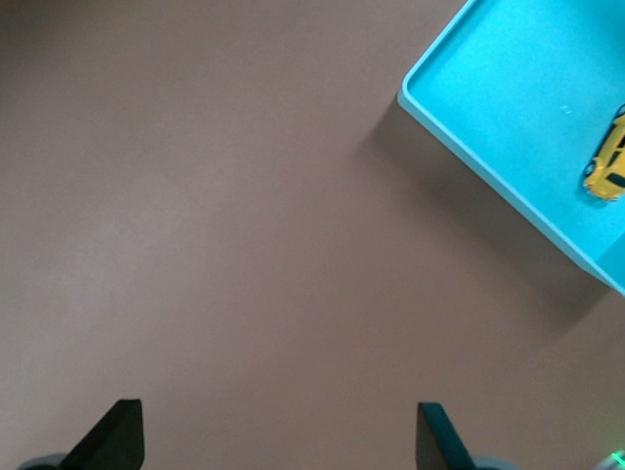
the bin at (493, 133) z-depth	50.8 cm
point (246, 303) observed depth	54.4 cm
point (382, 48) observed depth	49.2 cm
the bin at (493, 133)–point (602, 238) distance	18.0 cm
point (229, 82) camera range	49.9 cm
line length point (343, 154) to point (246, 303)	20.3 cm
